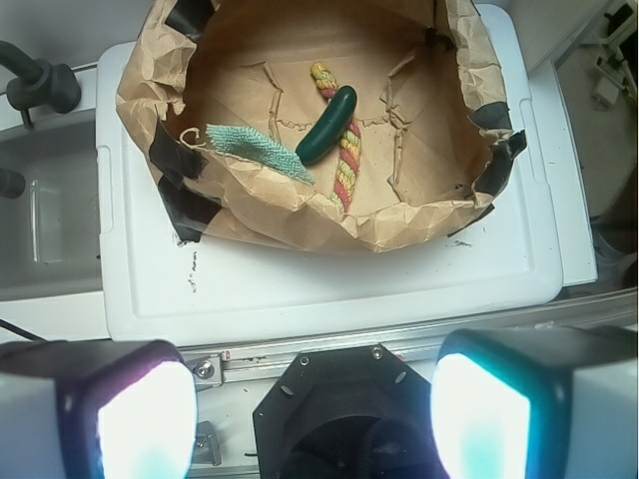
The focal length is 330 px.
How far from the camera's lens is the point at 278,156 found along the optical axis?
255mm

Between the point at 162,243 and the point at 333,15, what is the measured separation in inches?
10.20

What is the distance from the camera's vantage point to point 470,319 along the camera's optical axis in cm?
28.2

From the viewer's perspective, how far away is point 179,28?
0.678 feet

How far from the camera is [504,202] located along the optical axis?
11.36 inches

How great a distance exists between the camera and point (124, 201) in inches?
11.73

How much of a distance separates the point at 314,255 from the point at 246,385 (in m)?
0.128

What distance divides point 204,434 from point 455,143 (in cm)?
33.4

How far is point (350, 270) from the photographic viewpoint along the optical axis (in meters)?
0.288

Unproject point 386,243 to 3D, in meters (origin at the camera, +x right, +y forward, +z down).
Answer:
(0.049, 0.194, 0.000)

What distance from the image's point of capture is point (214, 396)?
11.21 inches

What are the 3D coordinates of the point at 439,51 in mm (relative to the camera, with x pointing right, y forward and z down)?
(123, 285, -174)

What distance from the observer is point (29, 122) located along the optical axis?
318mm

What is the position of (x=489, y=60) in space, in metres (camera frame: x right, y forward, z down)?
(0.117, 0.196, -0.116)

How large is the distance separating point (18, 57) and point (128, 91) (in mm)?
172

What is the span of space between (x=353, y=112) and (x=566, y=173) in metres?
0.207

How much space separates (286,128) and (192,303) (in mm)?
179

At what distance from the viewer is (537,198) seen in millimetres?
287
